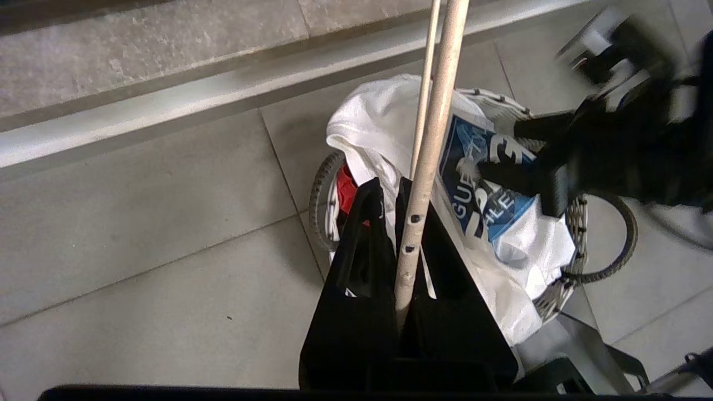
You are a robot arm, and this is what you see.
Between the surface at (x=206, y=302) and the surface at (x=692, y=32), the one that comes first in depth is the surface at (x=206, y=302).
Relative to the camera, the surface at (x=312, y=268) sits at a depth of 0.800 m.
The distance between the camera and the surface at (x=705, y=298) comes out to 1.024 m.
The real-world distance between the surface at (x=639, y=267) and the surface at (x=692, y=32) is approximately 0.730 m.
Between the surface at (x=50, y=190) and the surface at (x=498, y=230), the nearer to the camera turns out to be the surface at (x=498, y=230).
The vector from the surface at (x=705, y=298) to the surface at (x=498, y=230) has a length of 1.047 m.
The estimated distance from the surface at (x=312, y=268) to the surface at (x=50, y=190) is 0.525 m.
